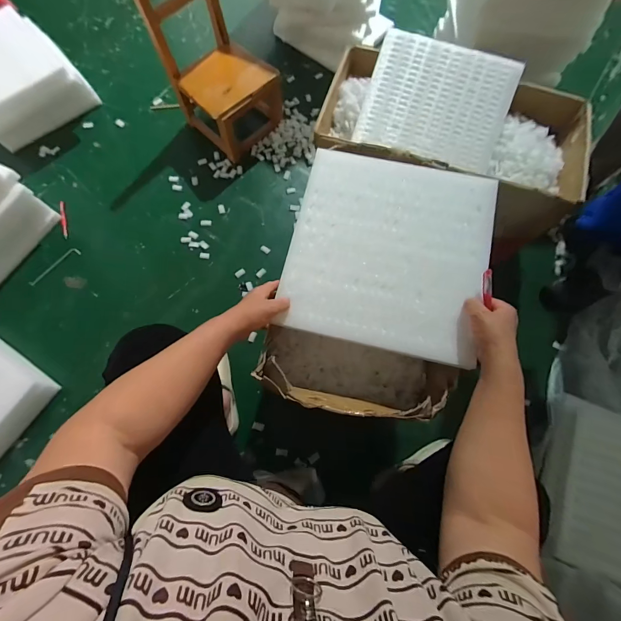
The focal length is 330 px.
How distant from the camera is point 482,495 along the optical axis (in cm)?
38.7

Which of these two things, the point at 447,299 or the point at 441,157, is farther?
the point at 441,157

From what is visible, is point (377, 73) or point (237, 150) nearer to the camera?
point (377, 73)

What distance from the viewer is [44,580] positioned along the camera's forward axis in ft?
0.584

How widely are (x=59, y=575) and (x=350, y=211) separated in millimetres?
550

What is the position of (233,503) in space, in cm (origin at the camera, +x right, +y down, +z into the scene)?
(-6.9, 17.3, 29.6)

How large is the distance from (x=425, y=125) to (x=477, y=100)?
0.139 meters

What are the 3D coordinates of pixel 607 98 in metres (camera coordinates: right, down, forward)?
(1.092, -0.779, 1.215)

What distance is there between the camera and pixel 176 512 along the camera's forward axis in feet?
0.880

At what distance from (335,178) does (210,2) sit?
2.671 ft

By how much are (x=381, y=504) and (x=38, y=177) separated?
4.610ft

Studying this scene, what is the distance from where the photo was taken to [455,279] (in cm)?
53.6

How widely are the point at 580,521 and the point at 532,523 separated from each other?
26.00 inches

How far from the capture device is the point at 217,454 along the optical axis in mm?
542

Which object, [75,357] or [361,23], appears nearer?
[75,357]

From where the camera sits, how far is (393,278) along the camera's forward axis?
54.5 centimetres

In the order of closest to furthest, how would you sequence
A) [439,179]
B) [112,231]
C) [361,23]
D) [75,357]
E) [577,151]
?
[439,179] → [577,151] → [75,357] → [112,231] → [361,23]

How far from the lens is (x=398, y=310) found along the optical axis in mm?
539

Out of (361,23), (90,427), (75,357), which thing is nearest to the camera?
(90,427)

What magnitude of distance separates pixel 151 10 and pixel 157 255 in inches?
24.44

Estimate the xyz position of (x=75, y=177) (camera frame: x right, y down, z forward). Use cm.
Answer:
(-77.5, -44.0, 109.0)

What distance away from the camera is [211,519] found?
0.889 feet

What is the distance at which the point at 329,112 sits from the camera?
81.6 cm
